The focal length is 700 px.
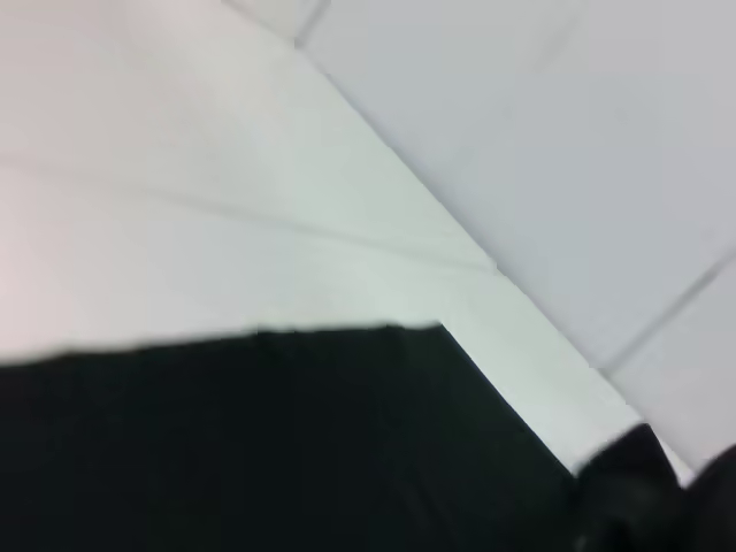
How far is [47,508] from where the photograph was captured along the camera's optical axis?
0.264m

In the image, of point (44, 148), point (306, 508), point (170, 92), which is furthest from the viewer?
point (170, 92)

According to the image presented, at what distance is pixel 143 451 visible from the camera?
31.5 cm

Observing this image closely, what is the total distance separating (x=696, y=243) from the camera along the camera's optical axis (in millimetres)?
955

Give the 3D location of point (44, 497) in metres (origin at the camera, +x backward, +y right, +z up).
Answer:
(-0.267, -0.119, -0.082)

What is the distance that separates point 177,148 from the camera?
598 mm

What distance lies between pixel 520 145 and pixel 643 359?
365 mm

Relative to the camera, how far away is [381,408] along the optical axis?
19.14 inches

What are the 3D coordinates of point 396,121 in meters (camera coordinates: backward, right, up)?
(-1.200, 0.061, 0.272)

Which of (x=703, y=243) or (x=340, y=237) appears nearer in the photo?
(x=340, y=237)

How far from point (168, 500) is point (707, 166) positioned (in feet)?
2.895

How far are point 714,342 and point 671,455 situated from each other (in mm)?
162

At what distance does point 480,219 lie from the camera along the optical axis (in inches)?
44.00

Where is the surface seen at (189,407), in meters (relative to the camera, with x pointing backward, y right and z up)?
(-0.358, -0.087, -0.065)

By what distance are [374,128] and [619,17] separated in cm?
41.7

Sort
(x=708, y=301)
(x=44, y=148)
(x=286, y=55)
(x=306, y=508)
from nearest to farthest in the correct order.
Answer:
(x=306, y=508) → (x=44, y=148) → (x=708, y=301) → (x=286, y=55)

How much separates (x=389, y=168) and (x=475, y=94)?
193mm

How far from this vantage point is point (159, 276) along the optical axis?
1.423 ft

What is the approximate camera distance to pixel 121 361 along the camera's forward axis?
1.153 feet

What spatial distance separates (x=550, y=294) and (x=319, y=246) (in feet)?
1.721

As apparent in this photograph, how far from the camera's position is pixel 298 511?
0.353m

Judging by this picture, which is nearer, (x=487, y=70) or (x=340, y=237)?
(x=340, y=237)

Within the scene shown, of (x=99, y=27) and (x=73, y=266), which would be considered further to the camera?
(x=99, y=27)
